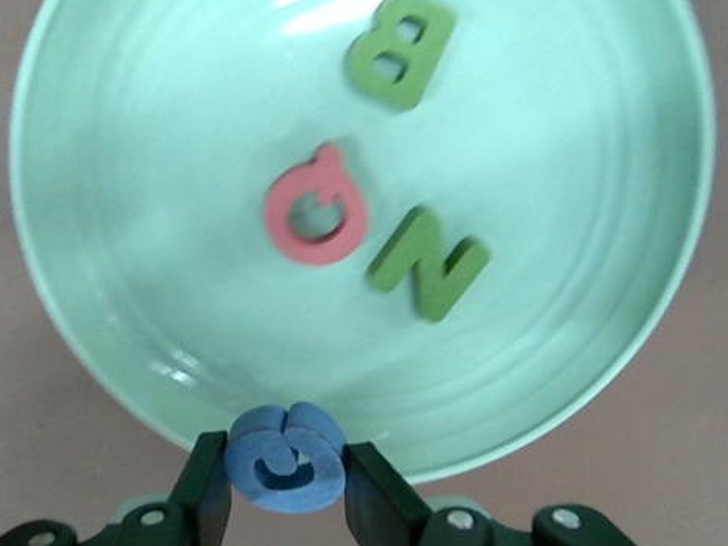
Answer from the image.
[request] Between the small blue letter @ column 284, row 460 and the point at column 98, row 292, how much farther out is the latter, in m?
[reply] 0.039 meters
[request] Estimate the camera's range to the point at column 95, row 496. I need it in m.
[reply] 0.234 meters
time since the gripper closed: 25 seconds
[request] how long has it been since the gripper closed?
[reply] it's been 25 seconds since the gripper closed.
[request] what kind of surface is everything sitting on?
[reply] it's a plain brownish surface.
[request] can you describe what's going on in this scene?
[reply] a gripper is holding a blue foam letter near the edge of a round mint green dish. inside the dish are two green letters and a pink one.
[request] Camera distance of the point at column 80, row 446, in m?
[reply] 0.225 meters
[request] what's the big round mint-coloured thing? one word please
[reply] plate
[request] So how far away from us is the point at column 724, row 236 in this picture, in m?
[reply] 0.211 meters
